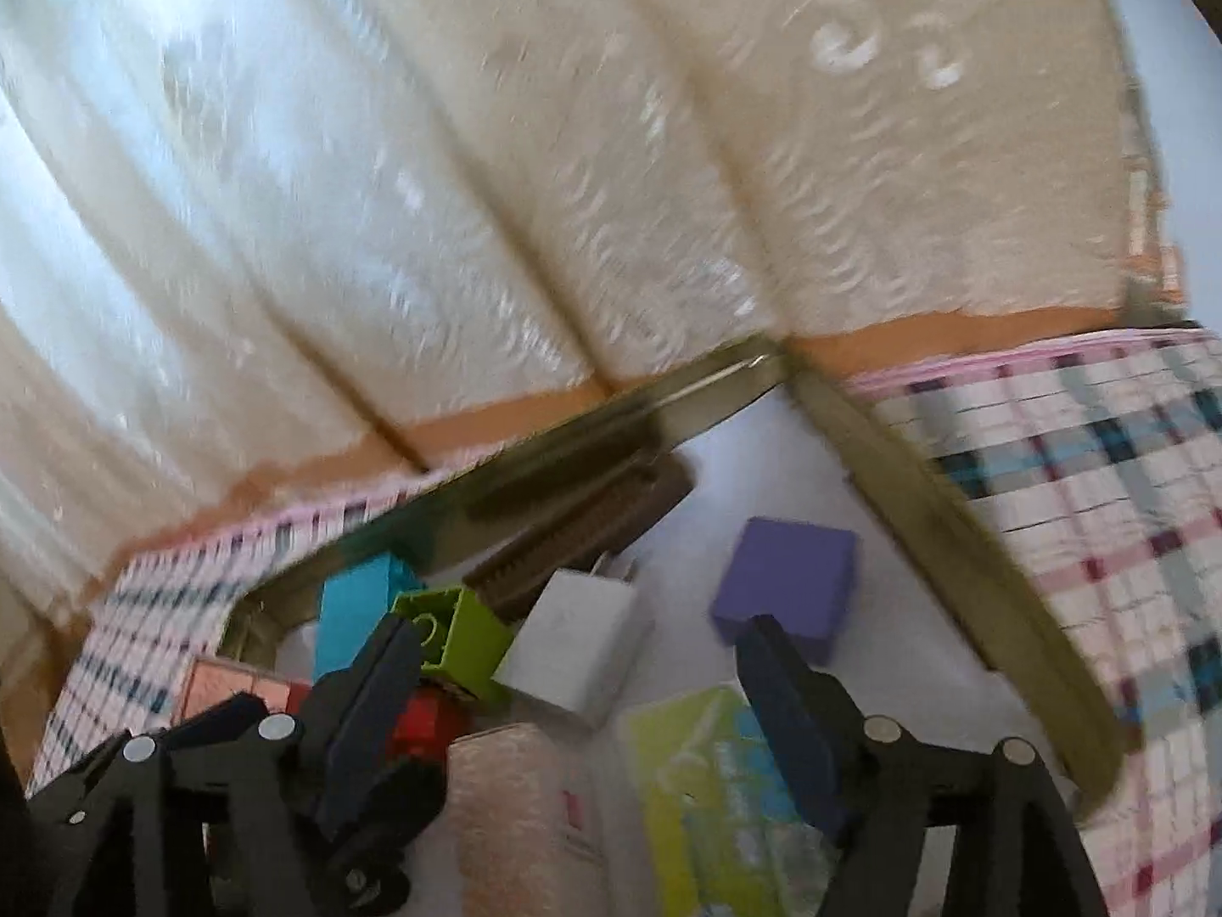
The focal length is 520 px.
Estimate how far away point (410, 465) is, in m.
0.339
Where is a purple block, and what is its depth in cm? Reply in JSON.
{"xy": [787, 587], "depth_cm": 14.6}
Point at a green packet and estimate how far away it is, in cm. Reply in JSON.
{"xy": [724, 816], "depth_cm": 10.0}
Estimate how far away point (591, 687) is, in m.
0.153
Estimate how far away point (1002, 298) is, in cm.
17.5
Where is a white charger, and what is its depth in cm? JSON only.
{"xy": [571, 646], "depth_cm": 16.4}
